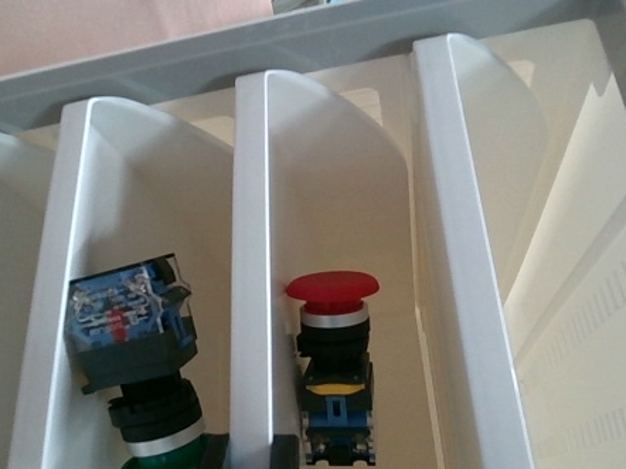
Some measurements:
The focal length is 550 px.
Quick one: the button near <334, 360> or the white divider near <254, 339>, which is farther out from the camera? Use a full sentence.
Of the white divider near <254, 339> and the button near <334, 360>, the one sitting further away is the button.
Quick one: point <85, 329> or point <507, 265>, which is farther out from the camera? Use a full sentence.
Of point <507, 265> and point <85, 329>, the one sitting further away is point <507, 265>.
Quick one: point <332, 135> or point <594, 41>, which is farther out from the camera? Use a full sentence.
Of point <594, 41> and point <332, 135>, the one sitting further away is point <332, 135>.
Quick one: point <577, 108> or point <197, 216>, which is farther out from the camera? Use a full sentence.
Of point <197, 216> and point <577, 108>, the one sitting further away is point <197, 216>.
does the camera sit more than 11 cm from point <47, 166>
Yes.
Straight-line distance, point <577, 108> to the button near <334, 360>? Use a full sentence.
The straight-line distance between point <577, 108> and the button near <334, 360> is 13.9 cm.
